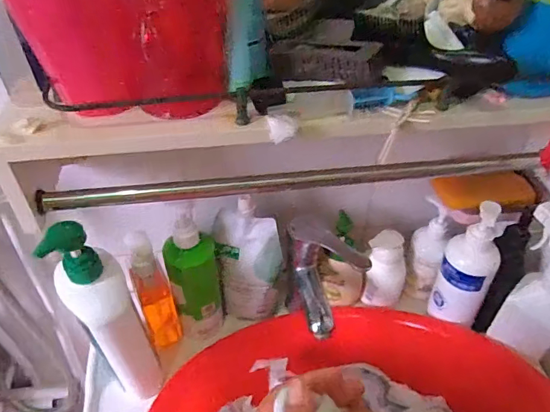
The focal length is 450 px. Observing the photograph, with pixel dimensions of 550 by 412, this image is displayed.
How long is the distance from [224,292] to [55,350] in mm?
286

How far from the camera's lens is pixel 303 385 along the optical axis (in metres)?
0.291

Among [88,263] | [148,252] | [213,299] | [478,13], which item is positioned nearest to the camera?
[478,13]

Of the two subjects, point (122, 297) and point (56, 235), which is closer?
point (56, 235)

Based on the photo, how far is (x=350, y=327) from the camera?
2.067 ft

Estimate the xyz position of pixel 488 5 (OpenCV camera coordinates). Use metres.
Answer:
(0.173, -0.163, 0.368)

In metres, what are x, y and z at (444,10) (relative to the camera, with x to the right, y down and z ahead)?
(0.155, -0.178, 0.412)

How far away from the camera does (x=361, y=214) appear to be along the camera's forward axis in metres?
0.638

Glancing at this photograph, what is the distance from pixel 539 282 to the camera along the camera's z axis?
0.487 meters

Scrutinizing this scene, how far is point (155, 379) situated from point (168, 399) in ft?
0.294

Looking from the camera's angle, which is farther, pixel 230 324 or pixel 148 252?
pixel 230 324

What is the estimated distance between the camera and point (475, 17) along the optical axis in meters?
0.379

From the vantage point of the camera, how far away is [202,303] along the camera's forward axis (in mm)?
591

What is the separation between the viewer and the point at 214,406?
508 mm

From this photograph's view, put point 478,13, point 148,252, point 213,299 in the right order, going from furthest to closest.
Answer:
point 213,299 → point 148,252 → point 478,13

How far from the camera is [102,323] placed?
0.460 metres

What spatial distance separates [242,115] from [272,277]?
271mm

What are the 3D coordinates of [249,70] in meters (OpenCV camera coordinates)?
(-0.022, -0.118, 0.391)

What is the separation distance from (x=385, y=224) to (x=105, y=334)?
1.280 feet

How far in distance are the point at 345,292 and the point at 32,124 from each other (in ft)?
1.462

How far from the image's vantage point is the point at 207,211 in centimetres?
55.4

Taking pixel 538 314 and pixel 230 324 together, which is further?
pixel 230 324

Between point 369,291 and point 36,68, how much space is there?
1.640 feet
